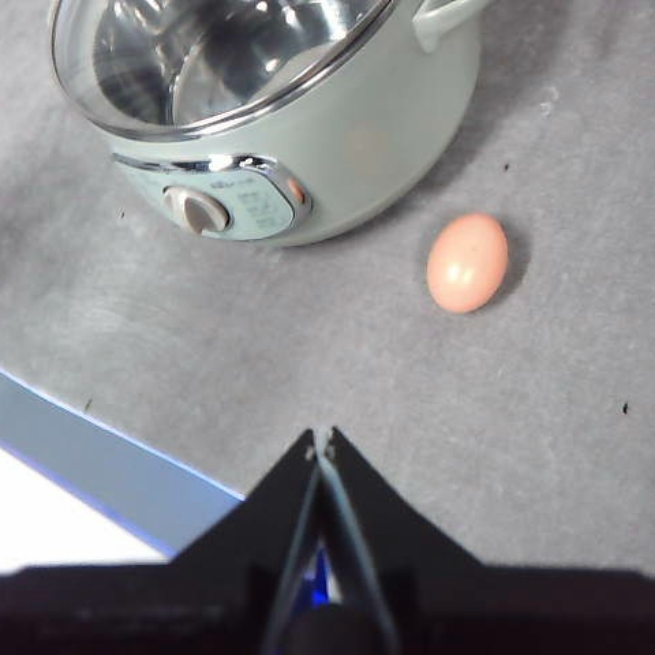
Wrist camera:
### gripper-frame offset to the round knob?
Left 7.1 centimeters, then up 0.5 centimeters, then forward 23.7 centimeters.

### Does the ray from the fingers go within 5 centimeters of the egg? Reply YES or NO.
NO.

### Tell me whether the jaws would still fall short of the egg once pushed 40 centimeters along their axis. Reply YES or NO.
NO.

